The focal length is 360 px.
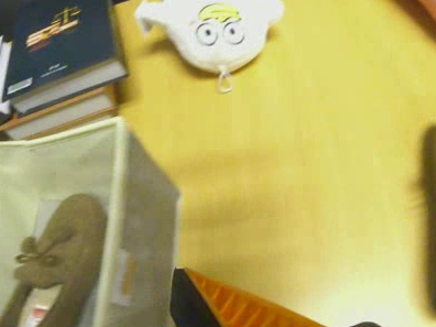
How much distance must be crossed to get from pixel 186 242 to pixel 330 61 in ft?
1.069

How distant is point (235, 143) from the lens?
43.9 cm

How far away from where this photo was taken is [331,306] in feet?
1.060

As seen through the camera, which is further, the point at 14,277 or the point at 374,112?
the point at 374,112

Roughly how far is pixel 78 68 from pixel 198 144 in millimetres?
179

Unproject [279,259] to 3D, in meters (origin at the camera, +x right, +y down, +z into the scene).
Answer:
(0.069, 0.110, 0.360)

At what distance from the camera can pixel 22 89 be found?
0.385 m

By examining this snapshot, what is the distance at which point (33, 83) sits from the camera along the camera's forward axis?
1.264 ft

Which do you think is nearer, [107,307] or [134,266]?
[107,307]

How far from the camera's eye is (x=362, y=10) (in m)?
0.496

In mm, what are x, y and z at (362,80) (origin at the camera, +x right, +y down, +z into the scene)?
(199, -113, 439)

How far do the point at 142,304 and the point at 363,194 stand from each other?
25.7cm

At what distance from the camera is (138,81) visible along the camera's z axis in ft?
1.719

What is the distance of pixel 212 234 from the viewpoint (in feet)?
1.272

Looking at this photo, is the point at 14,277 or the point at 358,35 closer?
the point at 14,277

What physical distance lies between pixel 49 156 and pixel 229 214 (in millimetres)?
204

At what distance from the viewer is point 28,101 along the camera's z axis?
0.395 meters
